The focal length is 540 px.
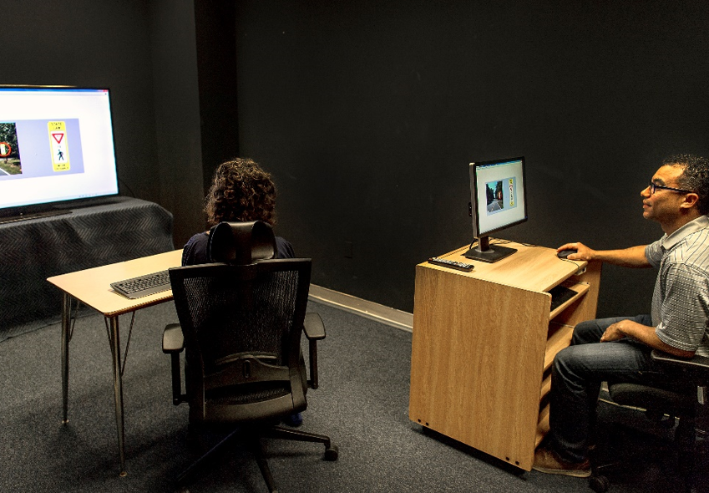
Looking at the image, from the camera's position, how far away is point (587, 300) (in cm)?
253

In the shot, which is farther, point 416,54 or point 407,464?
point 416,54

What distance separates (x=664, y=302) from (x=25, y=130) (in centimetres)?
334

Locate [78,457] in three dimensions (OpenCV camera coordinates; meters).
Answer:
(-1.10, 0.84, 2.16)

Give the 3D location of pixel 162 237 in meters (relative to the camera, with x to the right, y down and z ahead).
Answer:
(-1.35, -0.06, 3.77)

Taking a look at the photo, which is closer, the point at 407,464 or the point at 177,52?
the point at 407,464

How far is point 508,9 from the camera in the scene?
2.70 m

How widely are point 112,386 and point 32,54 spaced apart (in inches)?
87.6

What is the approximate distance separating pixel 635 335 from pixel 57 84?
3681 millimetres

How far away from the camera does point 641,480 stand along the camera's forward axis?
2.09 meters

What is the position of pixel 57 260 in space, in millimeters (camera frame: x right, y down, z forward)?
(-1816, 84, 3283)

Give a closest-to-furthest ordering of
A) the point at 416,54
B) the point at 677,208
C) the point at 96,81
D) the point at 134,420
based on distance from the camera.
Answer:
the point at 677,208
the point at 134,420
the point at 416,54
the point at 96,81

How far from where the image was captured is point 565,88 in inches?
103

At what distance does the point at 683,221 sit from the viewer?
6.40ft

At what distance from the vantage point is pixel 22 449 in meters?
2.19

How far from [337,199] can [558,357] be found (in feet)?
6.34

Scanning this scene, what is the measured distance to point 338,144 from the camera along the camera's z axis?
3.54 m

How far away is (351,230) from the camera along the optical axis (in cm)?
362

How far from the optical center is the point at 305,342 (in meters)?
3.18

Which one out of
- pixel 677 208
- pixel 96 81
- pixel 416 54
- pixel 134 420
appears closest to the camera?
pixel 677 208

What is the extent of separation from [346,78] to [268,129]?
30.0 inches

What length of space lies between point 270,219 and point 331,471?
100 cm
